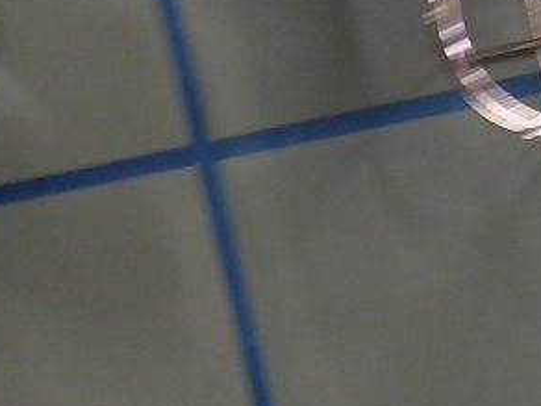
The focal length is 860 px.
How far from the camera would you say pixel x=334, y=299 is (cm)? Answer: Pixel x=334, y=299 appears at a camera distance of 39.6cm.
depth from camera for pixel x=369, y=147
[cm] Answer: Seen from the camera, pixel x=369, y=147 lies at a depth of 38.9cm.
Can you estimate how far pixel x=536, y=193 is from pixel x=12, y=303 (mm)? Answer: The distance from pixel x=12, y=303 to pixel x=536, y=193 is 253mm.
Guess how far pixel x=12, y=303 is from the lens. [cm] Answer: From the viewpoint of this photo, pixel x=12, y=303 is 42.9cm away.
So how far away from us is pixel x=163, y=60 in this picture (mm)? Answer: Pixel x=163, y=60 has a depth from the camera of 407mm.
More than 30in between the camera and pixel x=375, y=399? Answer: Nope
